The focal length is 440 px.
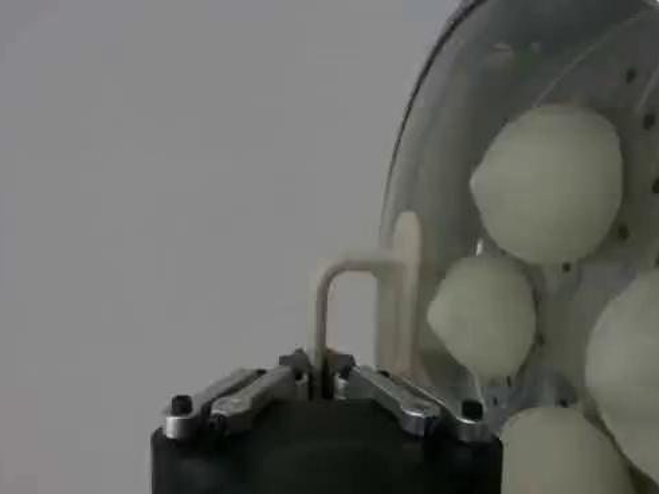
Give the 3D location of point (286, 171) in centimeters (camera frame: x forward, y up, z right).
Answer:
(46.8, 8.0, -4.7)

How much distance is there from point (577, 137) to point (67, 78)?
448 mm

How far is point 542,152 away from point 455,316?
103 millimetres

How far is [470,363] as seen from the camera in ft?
0.860

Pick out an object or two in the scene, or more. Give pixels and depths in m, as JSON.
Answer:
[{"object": "steamed baozi", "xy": [548, 181], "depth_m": 0.199}, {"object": "pale bar handle", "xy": [353, 306], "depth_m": 0.527}]

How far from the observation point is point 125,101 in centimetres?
43.2

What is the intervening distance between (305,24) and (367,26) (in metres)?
0.064

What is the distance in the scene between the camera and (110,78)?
42.7cm

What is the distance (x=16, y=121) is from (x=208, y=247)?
0.759 feet

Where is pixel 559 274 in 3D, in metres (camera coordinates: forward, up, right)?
(0.236, -0.014, 0.117)

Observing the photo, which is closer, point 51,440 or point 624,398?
point 624,398

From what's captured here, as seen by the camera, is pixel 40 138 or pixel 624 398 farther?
pixel 40 138

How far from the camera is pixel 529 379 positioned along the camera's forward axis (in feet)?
0.842

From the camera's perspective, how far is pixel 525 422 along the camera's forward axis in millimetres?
215

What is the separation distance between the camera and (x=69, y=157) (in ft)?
1.423

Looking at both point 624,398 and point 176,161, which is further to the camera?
point 176,161

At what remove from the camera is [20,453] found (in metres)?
0.486

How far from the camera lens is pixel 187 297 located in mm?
487
